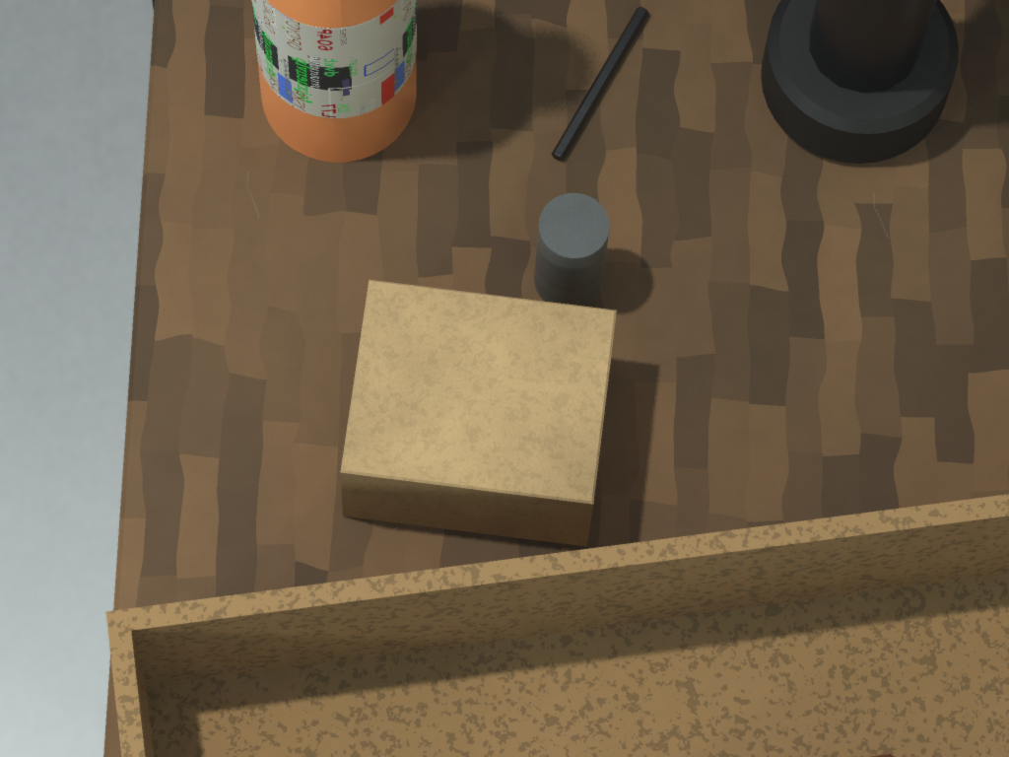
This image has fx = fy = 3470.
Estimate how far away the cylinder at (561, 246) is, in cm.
127.6
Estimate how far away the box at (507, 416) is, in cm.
123.4
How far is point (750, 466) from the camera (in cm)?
129.1
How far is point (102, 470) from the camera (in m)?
2.191
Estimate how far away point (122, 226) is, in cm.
225.0
